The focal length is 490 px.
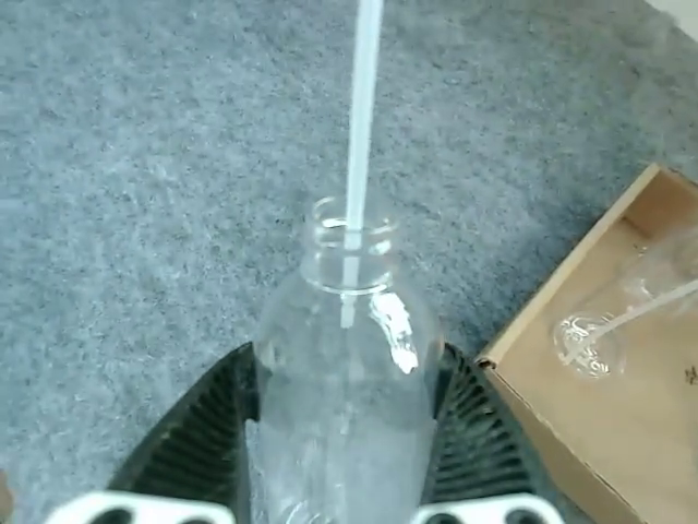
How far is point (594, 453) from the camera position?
0.719 ft

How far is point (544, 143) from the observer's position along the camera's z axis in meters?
0.303

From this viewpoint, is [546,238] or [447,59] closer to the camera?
[546,238]

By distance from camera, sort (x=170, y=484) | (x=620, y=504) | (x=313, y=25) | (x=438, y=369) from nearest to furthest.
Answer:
1. (x=170, y=484)
2. (x=438, y=369)
3. (x=620, y=504)
4. (x=313, y=25)

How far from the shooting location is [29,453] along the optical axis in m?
0.188

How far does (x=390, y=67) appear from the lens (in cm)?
31.4

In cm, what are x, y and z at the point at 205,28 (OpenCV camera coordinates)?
(-9.8, -14.5, 30.7)

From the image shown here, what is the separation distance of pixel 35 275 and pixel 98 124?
3.55 inches

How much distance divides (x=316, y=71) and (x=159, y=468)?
0.888 feet

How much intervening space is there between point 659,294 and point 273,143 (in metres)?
0.223

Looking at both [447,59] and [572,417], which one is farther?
[447,59]

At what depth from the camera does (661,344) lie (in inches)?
9.78

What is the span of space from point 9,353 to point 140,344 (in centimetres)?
5.1

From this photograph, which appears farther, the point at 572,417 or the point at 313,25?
the point at 313,25

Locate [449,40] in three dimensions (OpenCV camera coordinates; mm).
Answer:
(59, -150, 334)

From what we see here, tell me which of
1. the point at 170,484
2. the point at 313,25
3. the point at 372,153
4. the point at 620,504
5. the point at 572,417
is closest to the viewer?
the point at 170,484

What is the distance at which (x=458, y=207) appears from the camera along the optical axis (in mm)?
271

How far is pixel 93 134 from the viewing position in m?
0.260

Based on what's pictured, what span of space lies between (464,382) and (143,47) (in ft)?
0.934

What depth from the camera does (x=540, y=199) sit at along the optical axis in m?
0.282

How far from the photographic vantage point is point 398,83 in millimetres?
309

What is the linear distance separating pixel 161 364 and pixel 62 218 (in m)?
0.089

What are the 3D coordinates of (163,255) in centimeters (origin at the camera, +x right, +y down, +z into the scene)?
(-9.5, -0.3, 23.4)
